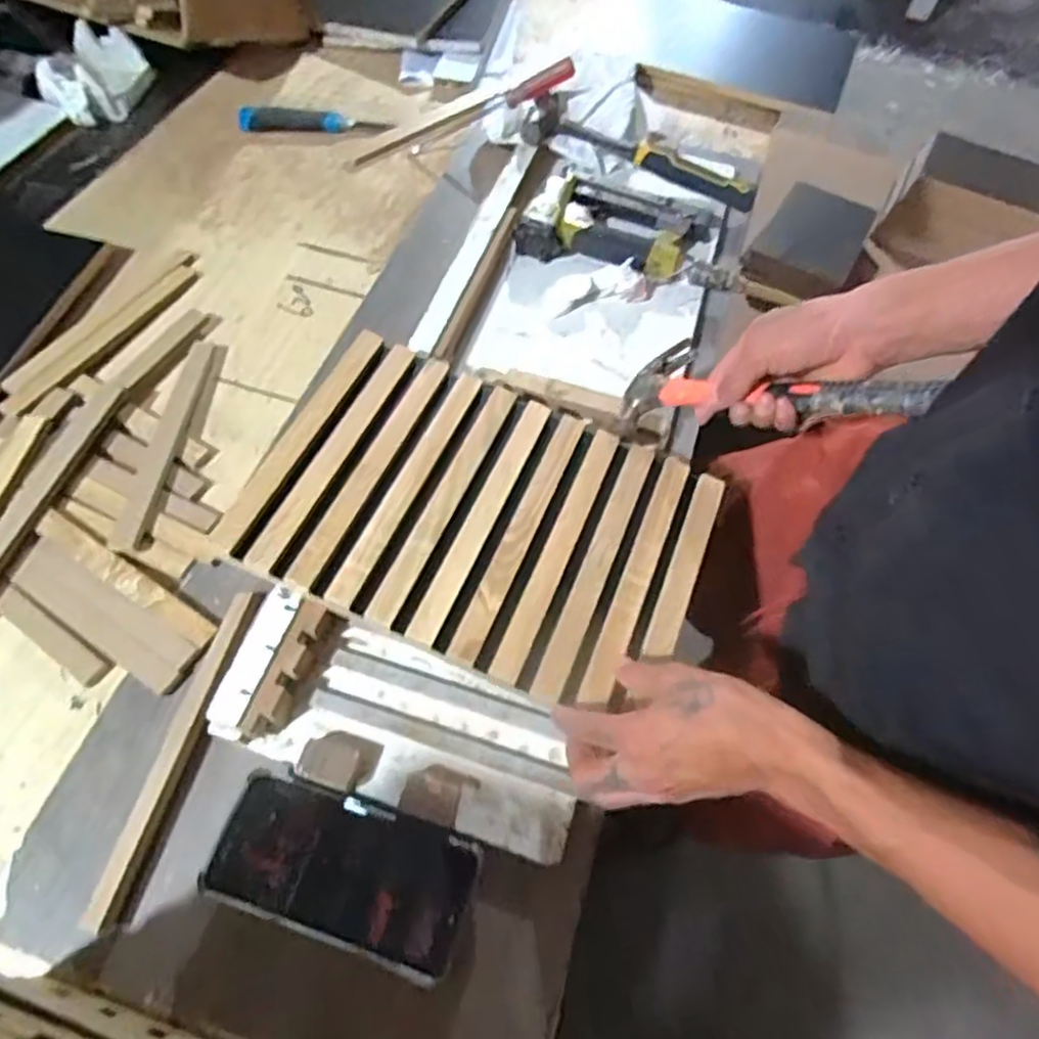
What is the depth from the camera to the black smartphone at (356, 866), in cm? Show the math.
Edges: (226, 822), (464, 922)
Real size parallel to the image plane ≈ 16.3 cm
Apparent size = √((464 - 226)² + (922 - 822)²) = 258 px
Focal length ≈ 670 px
Depth = focal length · real size / apparent size = 670 · 16.3 / 258 = 42.3 cm
